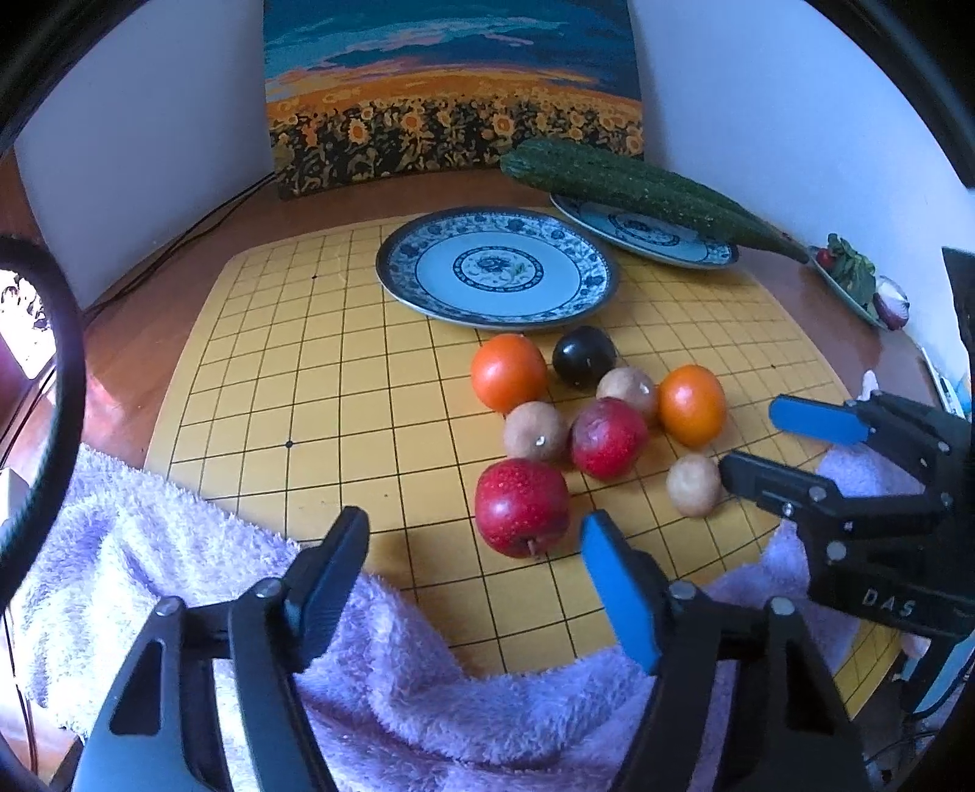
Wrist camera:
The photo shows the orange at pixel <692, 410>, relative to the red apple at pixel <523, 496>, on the right.
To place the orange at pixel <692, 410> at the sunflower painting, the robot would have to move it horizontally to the left in the image.
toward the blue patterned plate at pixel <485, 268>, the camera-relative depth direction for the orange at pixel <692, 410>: farther
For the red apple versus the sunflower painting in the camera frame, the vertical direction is down.
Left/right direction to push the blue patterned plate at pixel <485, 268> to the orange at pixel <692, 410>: right.
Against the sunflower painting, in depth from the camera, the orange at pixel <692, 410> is closer.
